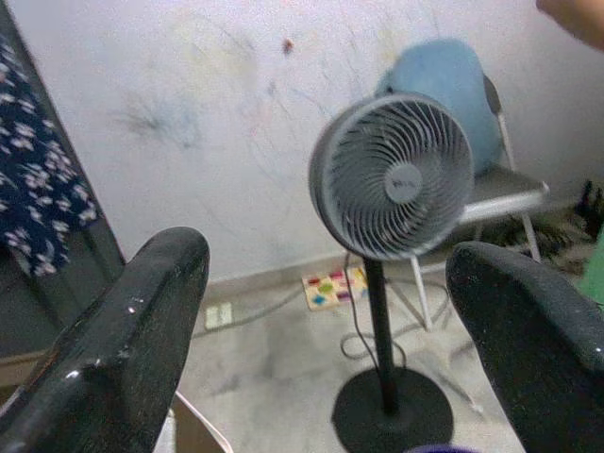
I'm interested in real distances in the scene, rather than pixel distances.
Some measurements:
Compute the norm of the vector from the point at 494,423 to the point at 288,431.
49.3 centimetres
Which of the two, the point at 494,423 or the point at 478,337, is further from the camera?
The point at 494,423
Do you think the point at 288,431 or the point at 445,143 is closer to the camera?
The point at 445,143
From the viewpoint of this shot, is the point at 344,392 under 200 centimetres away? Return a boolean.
True
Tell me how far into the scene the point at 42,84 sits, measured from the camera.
112.1 centimetres
